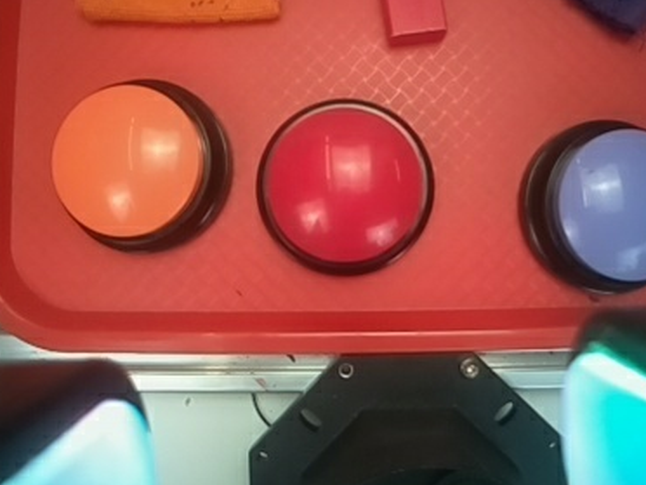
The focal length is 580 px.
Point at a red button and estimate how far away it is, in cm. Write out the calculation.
Location: (346, 181)
Edge pixels: (284, 126), (405, 247)
Apparent size = sqrt((405 - 284)^2 + (247 - 126)^2) = 171 px
Physical size ≈ 7.8 cm
Distance = focal length * physical size / apparent size = 580 * 7.8 / 171 = 26.5 cm
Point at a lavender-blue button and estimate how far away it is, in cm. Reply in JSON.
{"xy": [627, 202], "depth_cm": 25.8}
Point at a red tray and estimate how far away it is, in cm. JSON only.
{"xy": [356, 308], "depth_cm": 28.4}
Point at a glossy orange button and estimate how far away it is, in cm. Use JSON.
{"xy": [134, 162], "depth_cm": 25.7}
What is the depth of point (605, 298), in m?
0.284
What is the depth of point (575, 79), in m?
0.293
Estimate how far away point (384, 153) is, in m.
0.260
